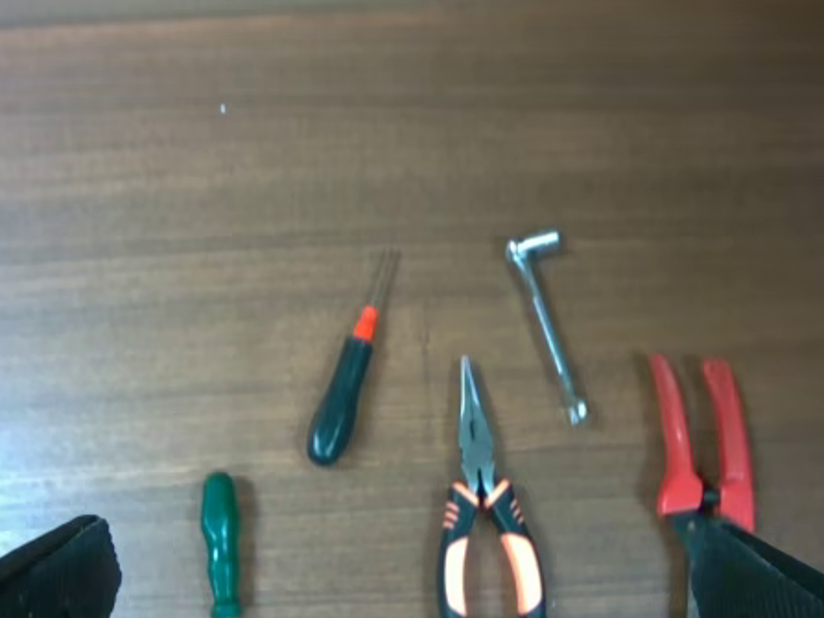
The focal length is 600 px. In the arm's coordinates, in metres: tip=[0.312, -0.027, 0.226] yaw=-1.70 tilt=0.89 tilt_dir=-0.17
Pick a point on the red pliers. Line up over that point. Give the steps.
Red pliers: at (686, 497)
Where the gripper would land: (381, 605)
Gap right in the picture ≈ 0.161 m
Gap up in the picture ≈ 0.053 m
Picture right, in the arm's axes = (cos(yaw), sin(yaw)) = (cos(-1.70), sin(-1.70)) = (-0.129, -0.992)
Picture up, in the arm's axes = (-sin(yaw), cos(yaw)) = (0.992, -0.129)
Move = gap right × picture right + gap up × picture up = 0.161 × (-0.129, -0.992) + 0.053 × (0.992, -0.129) = (0.032, -0.167) m
New position = tip + move = (0.312, -0.027) + (0.032, -0.167) = (0.344, -0.194) m
Length of the move = √(0.032² + (-0.167)²) = 0.170 m
Lined up already (within 0.02 m)? 0.170 ≥ 0.02, so no
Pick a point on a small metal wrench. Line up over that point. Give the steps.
Small metal wrench: at (533, 246)
Where the gripper would land: (381, 605)
Gap right in the picture ≈ 0.094 m
Gap up in the picture ≈ 0.215 m
Picture right, in the arm's axes = (cos(yaw), sin(yaw)) = (cos(-1.70), sin(-1.70)) = (-0.129, -0.992)
Picture up, in the arm's axes = (-sin(yaw), cos(yaw)) = (0.992, -0.129)
Move = gap right × picture right + gap up × picture up = 0.094 × (-0.129, -0.992) + 0.215 × (0.992, -0.129) = (0.201, -0.121) m
New position = tip + move = (0.312, -0.027) + (0.201, -0.121) = (0.513, -0.148) m
Length of the move = √(0.201² + (-0.121)²) = 0.235 m
Lined up already (within 0.02 m)? 0.235 ≥ 0.02, so no
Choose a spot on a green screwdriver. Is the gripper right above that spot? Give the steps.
Green screwdriver: at (218, 513)
Where the gripper would land: (381, 605)
Gap right in the picture ≈ -0.085 m
Gap up in the picture ≈ 0.041 m
Picture right, in the arm's axes = (cos(yaw), sin(yaw)) = (cos(-1.70), sin(-1.70)) = (-0.129, -0.992)
Picture up, in the arm's axes = (-sin(yaw), cos(yaw)) = (0.992, -0.129)
Move = gap right × picture right + gap up × picture up = -0.085 × (-0.129, -0.992) + 0.041 × (0.992, -0.129) = (0.052, 0.079) m
New position = tip + move = (0.312, -0.027) + (0.052, 0.079) = (0.364, 0.052) m
Length of the move = √(0.052² + 0.079²) = 0.095 m
Lined up (within 0.02 m)? 0.095 ≥ 0.02, so no
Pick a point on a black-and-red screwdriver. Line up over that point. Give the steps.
Black-and-red screwdriver: at (332, 423)
Where the gripper would land: (381, 605)
Gap right in the picture ≈ -0.029 m
Gap up in the picture ≈ 0.091 m
Picture right, in the arm's axes = (cos(yaw), sin(yaw)) = (cos(-1.70), sin(-1.70)) = (-0.129, -0.992)
Picture up, in the arm's axes = (-sin(yaw), cos(yaw)) = (0.992, -0.129)
Move = gap right × picture right + gap up × picture up = -0.029 × (-0.129, -0.992) + 0.091 × (0.992, -0.129) = (0.094, 0.017) m
New position = tip + move = (0.312, -0.027) + (0.094, 0.017) = (0.406, -0.010) m
Length of the move = √(0.094² + 0.017²) = 0.096 m
Lined up already (within 0.02 m)? 0.096 ≥ 0.02, so no
